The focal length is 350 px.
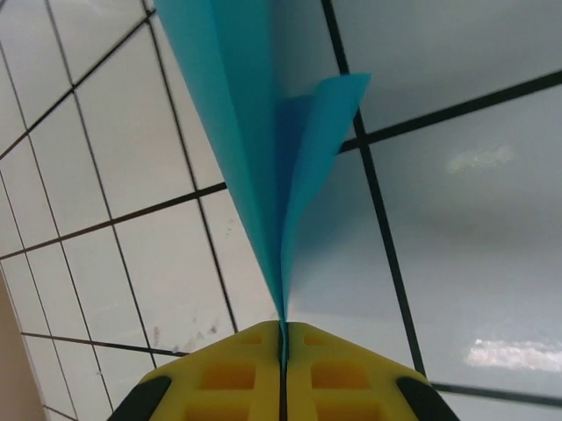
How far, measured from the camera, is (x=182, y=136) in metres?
0.191

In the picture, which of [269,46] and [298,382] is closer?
[298,382]

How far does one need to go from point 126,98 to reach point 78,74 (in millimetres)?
59

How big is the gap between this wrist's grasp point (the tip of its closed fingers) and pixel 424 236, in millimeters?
66

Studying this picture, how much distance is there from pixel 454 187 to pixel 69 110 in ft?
0.873

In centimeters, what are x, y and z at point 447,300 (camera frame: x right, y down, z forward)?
(6.1, 3.2, 12.6)

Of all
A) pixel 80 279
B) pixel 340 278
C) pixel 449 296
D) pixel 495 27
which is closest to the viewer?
pixel 495 27

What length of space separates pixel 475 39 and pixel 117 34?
194 millimetres

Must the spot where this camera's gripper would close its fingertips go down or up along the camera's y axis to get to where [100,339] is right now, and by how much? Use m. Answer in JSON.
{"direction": "down", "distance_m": 0.080}

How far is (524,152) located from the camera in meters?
0.104

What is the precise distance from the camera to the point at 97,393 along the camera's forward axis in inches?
13.31

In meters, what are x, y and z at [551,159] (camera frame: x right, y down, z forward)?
(0.080, -0.016, 0.101)

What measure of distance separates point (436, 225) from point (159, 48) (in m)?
0.166

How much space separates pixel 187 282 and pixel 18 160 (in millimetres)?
251

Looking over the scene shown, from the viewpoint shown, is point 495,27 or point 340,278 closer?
point 495,27

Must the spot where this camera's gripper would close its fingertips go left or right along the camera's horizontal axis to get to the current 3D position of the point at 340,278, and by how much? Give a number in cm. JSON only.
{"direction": "right", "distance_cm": 2.5}

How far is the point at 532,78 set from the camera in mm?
99

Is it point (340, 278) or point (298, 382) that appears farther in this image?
point (340, 278)

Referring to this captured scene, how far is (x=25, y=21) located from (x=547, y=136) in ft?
1.139

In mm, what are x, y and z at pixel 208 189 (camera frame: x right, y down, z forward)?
(-38, -12, 187)

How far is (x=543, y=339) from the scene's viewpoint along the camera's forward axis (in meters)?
0.111

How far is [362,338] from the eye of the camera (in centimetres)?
15.0

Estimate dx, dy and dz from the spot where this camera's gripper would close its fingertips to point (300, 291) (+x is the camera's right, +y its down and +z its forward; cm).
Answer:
(0.9, 0.3, 7.1)

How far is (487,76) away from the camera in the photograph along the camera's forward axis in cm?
10.6

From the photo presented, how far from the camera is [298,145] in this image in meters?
0.140

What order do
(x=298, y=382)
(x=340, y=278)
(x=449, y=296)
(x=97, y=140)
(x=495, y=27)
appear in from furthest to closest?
(x=97, y=140), (x=340, y=278), (x=449, y=296), (x=495, y=27), (x=298, y=382)

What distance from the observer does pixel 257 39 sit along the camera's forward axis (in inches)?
5.55
